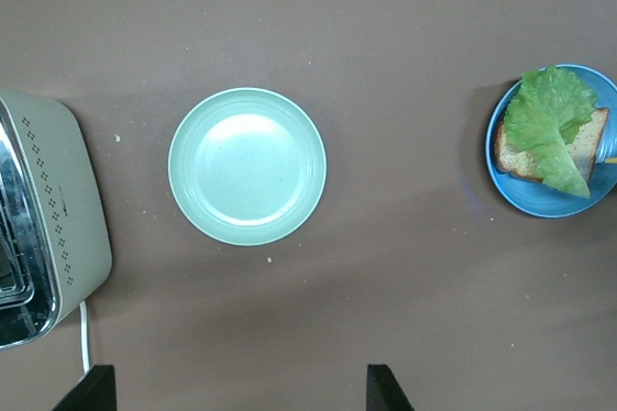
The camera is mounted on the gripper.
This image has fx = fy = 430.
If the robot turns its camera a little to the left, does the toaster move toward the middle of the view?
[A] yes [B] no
A
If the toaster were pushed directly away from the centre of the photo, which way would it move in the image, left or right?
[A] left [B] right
A
